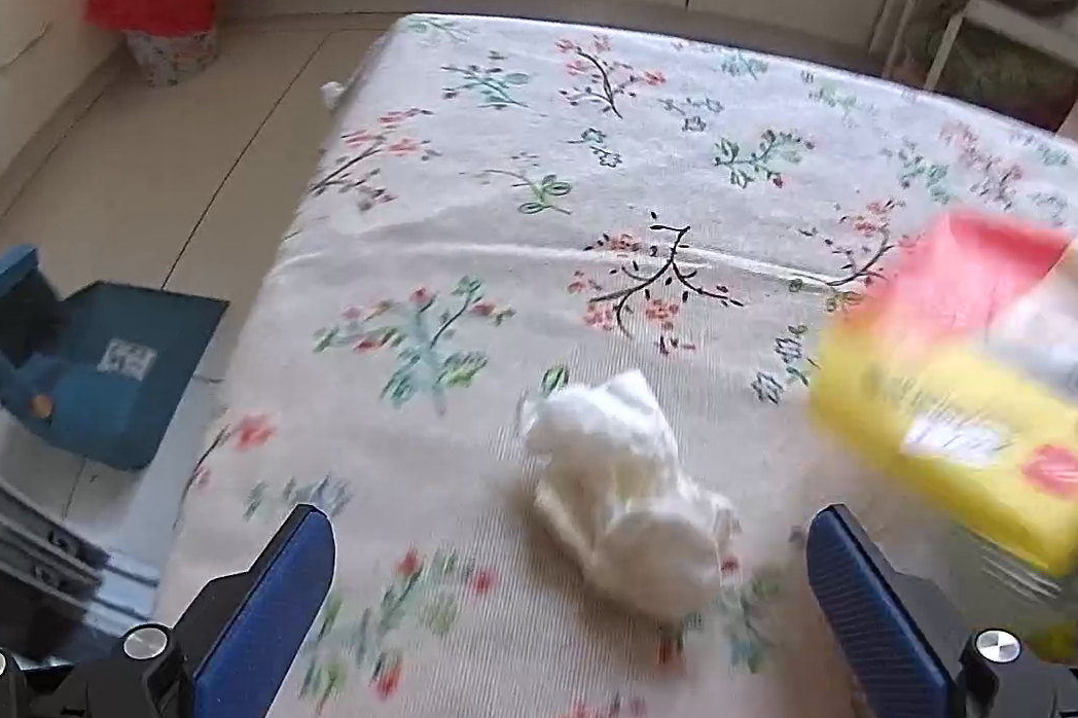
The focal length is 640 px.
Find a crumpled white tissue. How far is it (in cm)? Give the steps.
Position in the image: (623, 494)
Edges: (561, 544), (681, 461)
Apparent size = sqrt((681 - 561)^2 + (544 - 461)^2) = 146 px
Real size ≈ 3.5 cm
Depth = focal length * real size / apparent size = 640 * 3.5 / 146 = 15.3 cm
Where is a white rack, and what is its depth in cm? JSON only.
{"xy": [1041, 27], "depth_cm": 68.5}
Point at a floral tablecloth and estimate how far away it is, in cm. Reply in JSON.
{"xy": [531, 165], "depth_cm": 22.6}
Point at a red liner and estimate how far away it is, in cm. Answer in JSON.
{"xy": [155, 0], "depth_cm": 82.2}
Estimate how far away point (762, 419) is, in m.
0.176
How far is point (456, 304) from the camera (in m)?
0.188
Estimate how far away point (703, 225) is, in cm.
21.7
